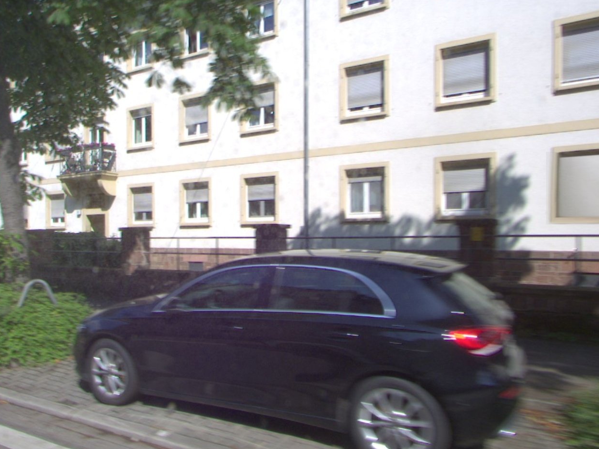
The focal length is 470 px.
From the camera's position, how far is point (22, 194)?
676cm

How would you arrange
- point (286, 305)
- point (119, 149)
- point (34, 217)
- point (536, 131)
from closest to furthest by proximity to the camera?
point (286, 305) < point (536, 131) < point (119, 149) < point (34, 217)

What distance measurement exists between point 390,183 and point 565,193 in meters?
4.22

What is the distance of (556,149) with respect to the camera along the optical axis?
12.5m

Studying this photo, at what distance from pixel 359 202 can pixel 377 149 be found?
5.22 ft

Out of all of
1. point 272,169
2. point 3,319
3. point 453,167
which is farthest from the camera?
point 272,169

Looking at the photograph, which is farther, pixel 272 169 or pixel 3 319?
pixel 272 169

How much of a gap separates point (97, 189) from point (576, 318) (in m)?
17.7

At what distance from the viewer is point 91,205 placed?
1985cm

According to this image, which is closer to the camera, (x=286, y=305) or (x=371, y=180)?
(x=286, y=305)

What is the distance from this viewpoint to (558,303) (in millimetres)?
7015

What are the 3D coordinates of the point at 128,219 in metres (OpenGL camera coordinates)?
(-6.96, 0.21, -18.58)

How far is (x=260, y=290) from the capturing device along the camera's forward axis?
388 centimetres

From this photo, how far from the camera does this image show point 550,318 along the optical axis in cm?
700

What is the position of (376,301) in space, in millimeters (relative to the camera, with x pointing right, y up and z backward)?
(556, -545, -3545)

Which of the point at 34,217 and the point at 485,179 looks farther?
the point at 34,217

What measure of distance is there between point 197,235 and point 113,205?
14.9ft

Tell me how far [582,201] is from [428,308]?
35.9ft

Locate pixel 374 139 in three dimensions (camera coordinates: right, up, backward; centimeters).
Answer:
(216, 239, -1439)

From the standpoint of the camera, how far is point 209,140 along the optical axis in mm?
16924

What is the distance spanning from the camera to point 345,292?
3.59 metres

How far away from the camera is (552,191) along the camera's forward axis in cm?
1254

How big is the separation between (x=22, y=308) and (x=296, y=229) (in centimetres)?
1017
